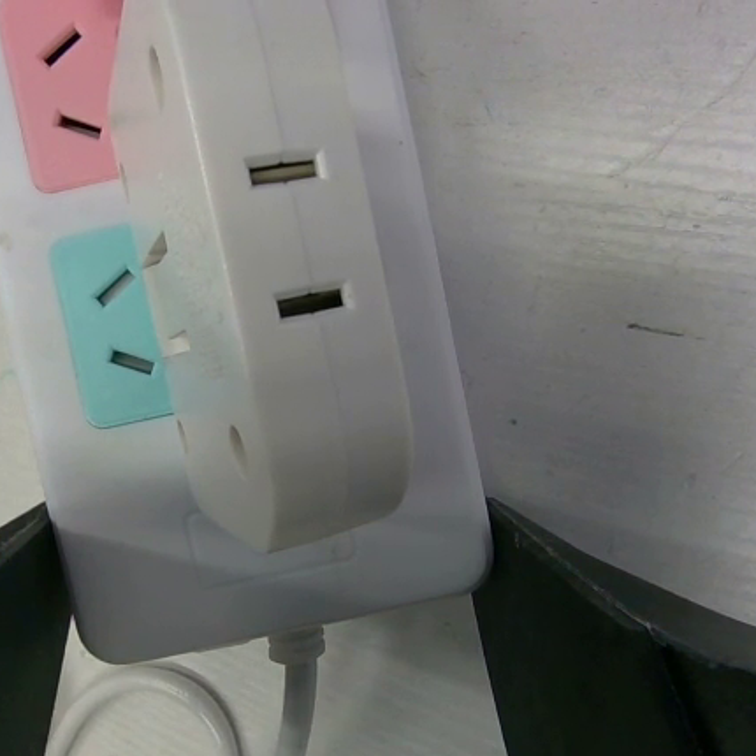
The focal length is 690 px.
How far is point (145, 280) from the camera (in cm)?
11.8
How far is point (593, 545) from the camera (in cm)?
14.2
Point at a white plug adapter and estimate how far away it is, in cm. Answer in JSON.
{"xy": [278, 299], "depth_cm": 8.0}
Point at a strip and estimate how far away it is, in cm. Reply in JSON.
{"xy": [428, 264], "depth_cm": 12.1}
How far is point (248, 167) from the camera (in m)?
0.078
